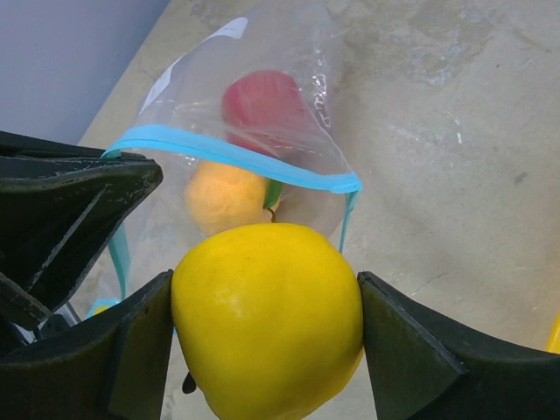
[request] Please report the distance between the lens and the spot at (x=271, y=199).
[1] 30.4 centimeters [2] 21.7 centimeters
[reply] [1] 30.4 centimeters
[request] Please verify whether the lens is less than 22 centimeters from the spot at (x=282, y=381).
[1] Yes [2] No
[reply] [1] Yes
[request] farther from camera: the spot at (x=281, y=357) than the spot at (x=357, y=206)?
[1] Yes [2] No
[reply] [2] No
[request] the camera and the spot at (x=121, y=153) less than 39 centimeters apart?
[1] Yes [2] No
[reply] [1] Yes
